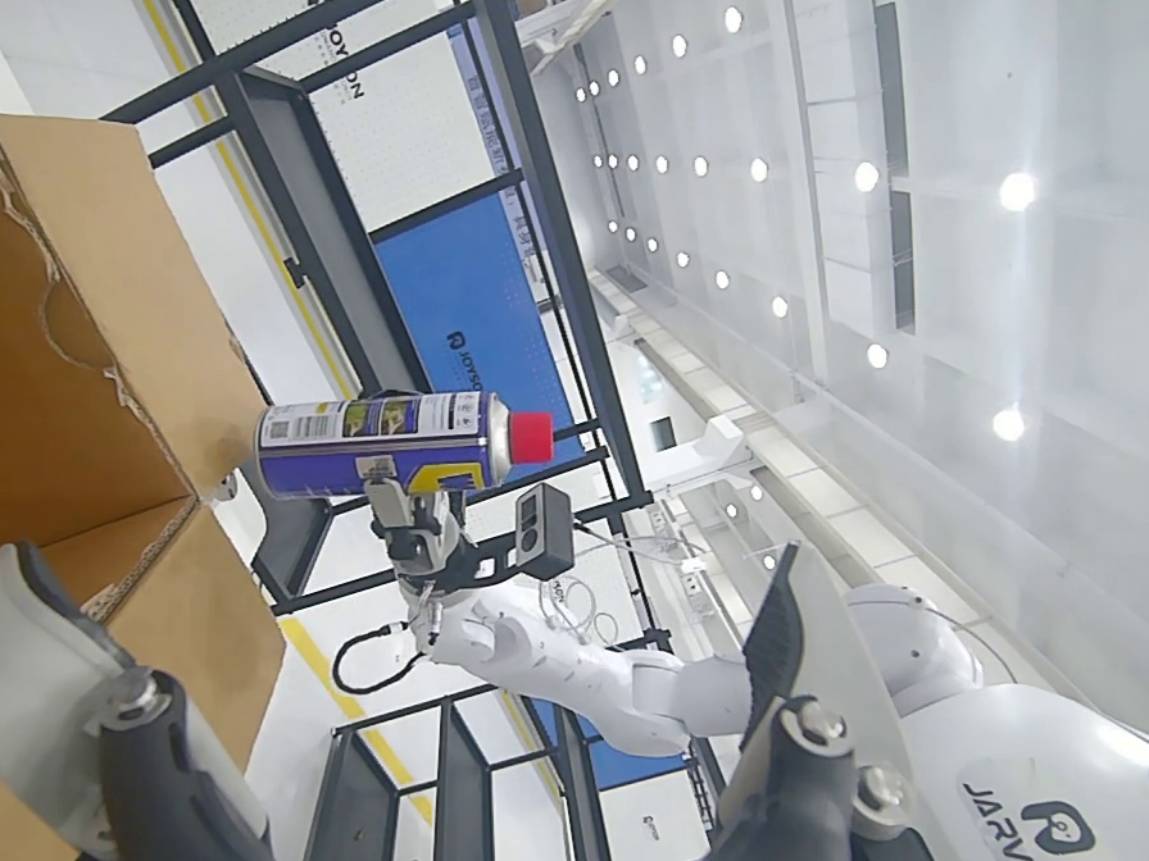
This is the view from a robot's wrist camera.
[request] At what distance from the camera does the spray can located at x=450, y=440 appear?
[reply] 0.383 m
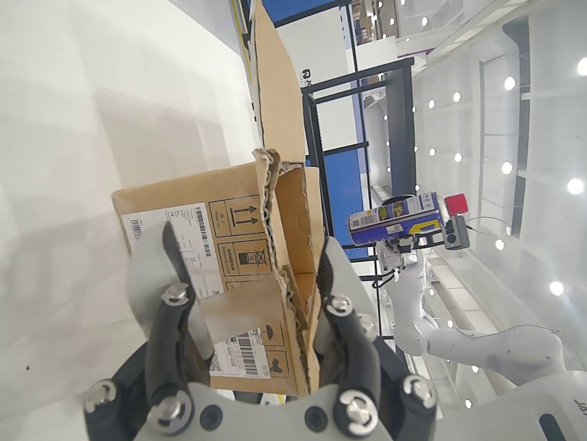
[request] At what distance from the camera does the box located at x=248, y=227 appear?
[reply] 0.209 m
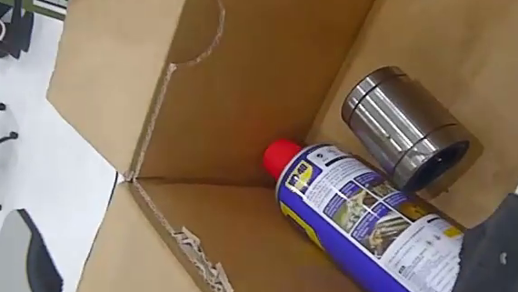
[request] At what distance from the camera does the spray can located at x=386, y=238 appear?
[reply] 0.254 m
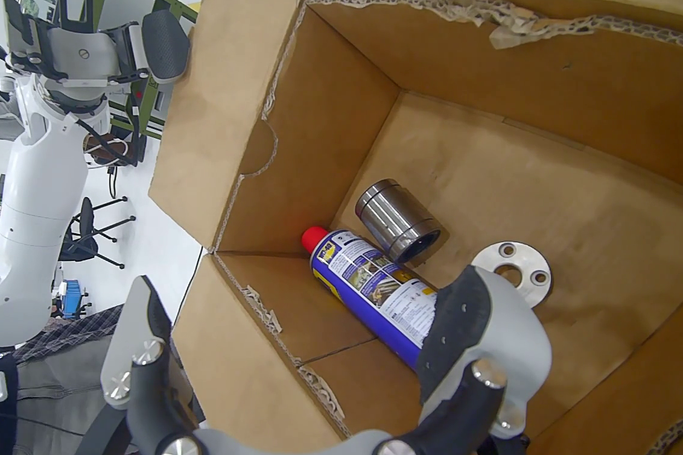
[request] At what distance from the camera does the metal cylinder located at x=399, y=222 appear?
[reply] 0.256 m
